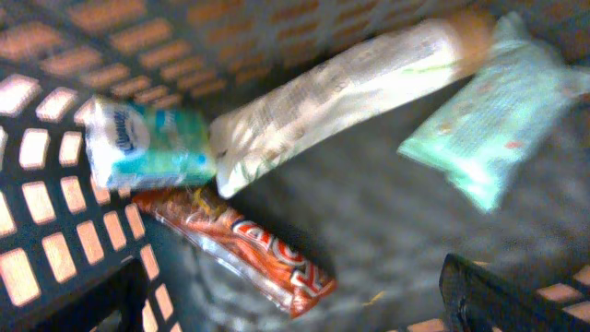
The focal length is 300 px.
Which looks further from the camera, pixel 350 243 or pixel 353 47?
pixel 350 243

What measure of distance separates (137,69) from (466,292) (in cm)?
18.0

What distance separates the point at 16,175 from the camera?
16.2cm

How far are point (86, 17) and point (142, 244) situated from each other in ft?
0.595

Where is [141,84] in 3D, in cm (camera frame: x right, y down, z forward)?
(-9.5, -5.1, 18.3)

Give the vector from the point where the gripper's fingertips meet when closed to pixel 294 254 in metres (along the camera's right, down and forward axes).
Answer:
(0.000, 0.038, 0.148)

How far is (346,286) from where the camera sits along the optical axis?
0.881 feet

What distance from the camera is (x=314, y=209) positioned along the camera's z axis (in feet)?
0.858

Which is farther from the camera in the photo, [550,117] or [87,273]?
[550,117]

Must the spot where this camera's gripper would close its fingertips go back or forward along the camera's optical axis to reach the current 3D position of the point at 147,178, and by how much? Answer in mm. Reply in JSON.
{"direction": "forward", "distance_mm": 91}

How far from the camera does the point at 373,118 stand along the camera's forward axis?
0.820 ft

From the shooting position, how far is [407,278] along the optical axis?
266mm

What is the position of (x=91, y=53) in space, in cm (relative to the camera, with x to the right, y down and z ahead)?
(-9.5, -5.3, 13.7)

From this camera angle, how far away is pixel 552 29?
0.223 m

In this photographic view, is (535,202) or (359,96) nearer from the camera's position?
(359,96)

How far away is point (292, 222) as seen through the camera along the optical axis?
0.263 metres

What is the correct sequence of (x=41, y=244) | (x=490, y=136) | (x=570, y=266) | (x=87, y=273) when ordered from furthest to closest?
(x=570, y=266)
(x=490, y=136)
(x=87, y=273)
(x=41, y=244)

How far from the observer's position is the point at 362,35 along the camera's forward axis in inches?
8.32

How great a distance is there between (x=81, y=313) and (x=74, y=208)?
0.156 metres

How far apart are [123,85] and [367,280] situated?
0.794ft

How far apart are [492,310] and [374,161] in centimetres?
18.8

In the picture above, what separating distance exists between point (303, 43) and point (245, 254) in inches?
6.69

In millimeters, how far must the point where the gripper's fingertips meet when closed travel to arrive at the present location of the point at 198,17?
118

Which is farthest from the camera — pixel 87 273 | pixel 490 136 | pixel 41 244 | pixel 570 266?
pixel 570 266

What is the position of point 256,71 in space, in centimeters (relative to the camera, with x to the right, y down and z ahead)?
(-2.9, -7.0, 21.9)

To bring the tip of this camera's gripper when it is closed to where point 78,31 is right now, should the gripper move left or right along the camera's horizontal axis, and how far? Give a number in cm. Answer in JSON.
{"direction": "left", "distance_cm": 8.7}

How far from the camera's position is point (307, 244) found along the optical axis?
0.265 m
